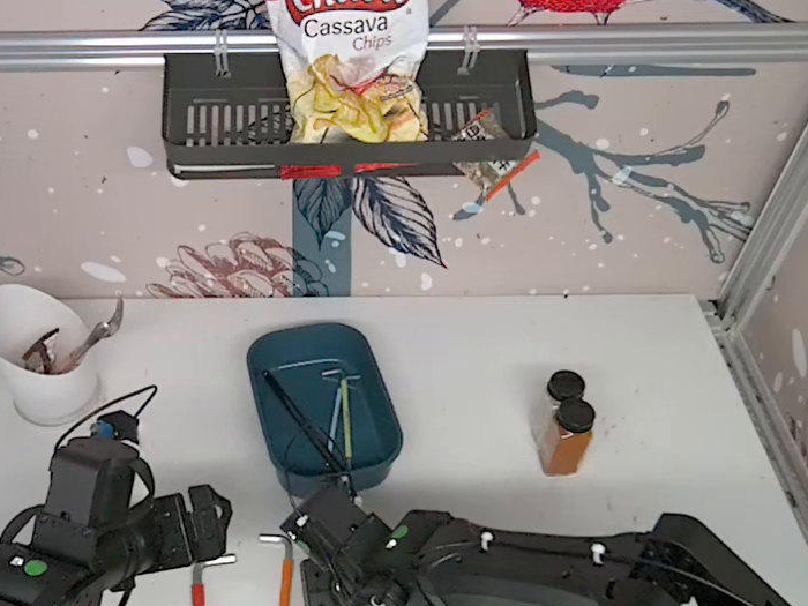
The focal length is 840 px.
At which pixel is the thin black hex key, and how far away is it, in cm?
(328, 457), 106.2 cm
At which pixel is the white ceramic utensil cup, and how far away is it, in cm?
(38, 339), 104.9 cm
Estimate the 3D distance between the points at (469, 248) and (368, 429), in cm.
32.6
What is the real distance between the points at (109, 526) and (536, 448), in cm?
62.1
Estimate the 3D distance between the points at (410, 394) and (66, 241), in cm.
53.2
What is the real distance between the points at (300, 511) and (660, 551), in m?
0.309
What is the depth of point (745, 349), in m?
1.249
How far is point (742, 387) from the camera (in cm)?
116.7
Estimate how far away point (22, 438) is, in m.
1.098
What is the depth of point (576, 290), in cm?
126.3
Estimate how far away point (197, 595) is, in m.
0.945
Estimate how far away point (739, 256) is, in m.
1.208
